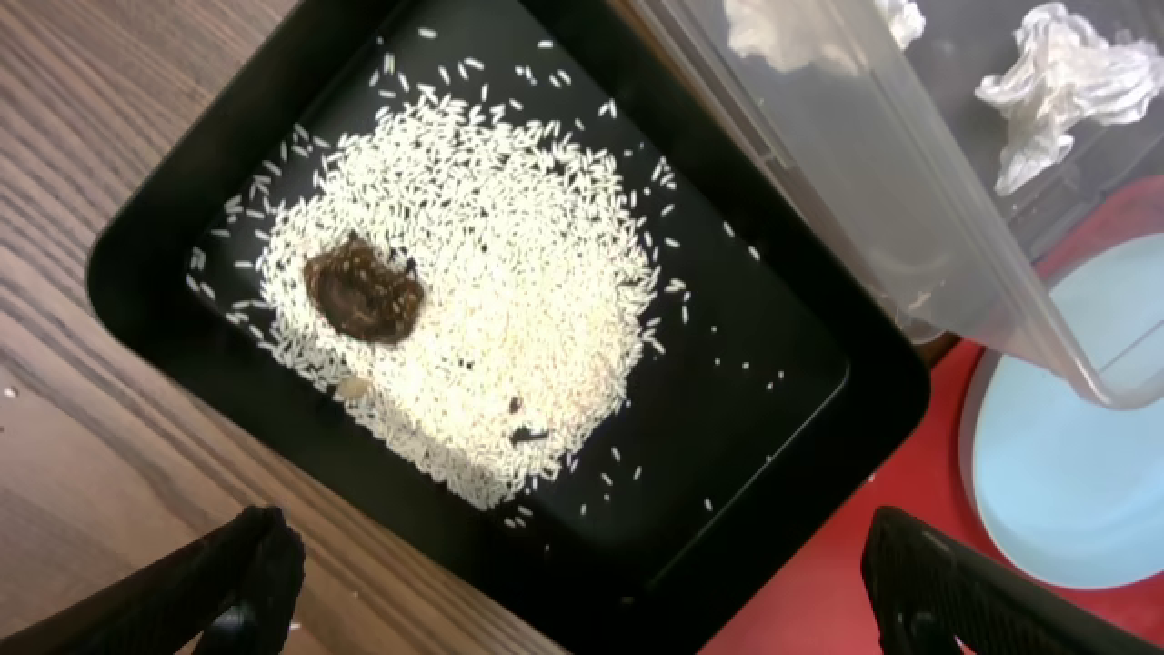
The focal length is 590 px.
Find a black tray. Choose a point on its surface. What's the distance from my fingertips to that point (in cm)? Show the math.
Where the fingertips would meet: pixel (578, 539), depth ≈ 9.5 cm
Black tray: pixel (648, 572), depth ≈ 28.6 cm
Ahead = object depth - fingertip depth = 28.6 - 9.5 = 19.1 cm
Right of the fingertips ≈ 3.2 cm
Down from the fingertips ≈ 8.4 cm
Total distance = sqrt(ahead^2 + right^2 + down^2) = sqrt(19.1^2 + 3.2^2 + 8.4^2) = 21.1 cm
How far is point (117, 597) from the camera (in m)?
0.064
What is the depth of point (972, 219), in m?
0.158
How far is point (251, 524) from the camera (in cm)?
8.4
